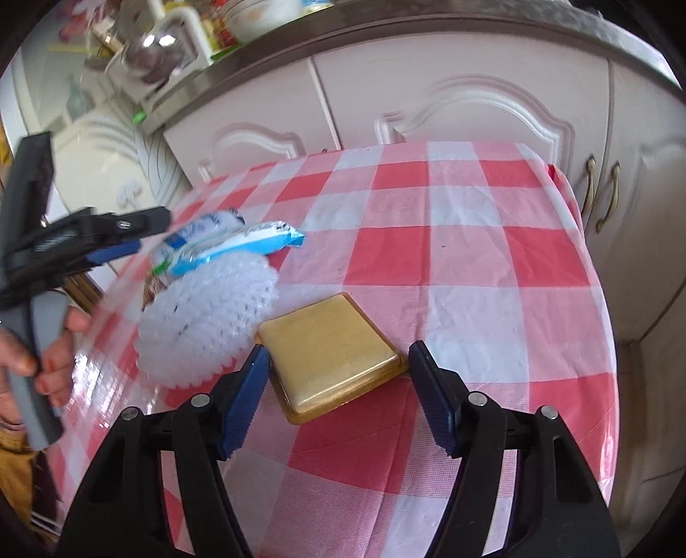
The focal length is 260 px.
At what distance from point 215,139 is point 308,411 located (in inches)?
19.94

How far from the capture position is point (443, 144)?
0.882ft

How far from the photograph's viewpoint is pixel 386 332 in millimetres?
139

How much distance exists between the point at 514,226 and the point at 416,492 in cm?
17.8

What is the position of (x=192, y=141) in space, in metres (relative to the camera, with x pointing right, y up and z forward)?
(-0.306, 0.289, 0.429)

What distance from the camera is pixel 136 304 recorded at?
9.71 inches

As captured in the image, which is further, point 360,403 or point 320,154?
point 320,154

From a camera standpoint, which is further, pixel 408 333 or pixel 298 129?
pixel 298 129

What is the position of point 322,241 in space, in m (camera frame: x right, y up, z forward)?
(-0.013, 0.030, 0.207)

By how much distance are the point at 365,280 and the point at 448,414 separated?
0.11 m

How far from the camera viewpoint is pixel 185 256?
0.16 m

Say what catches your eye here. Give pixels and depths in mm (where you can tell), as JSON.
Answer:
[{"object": "white foam net", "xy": [206, 318]}, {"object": "checked tablecloth", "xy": [472, 258], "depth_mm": 152}, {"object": "flat gold tray", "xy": [330, 352], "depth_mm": 118}]

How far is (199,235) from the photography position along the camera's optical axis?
0.653 ft

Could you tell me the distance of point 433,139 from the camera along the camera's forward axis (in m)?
0.30

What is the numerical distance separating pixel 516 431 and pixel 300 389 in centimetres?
8.7

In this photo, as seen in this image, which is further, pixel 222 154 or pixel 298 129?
pixel 222 154

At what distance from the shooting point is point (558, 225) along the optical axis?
0.14 metres

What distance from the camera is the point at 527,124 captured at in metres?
0.23
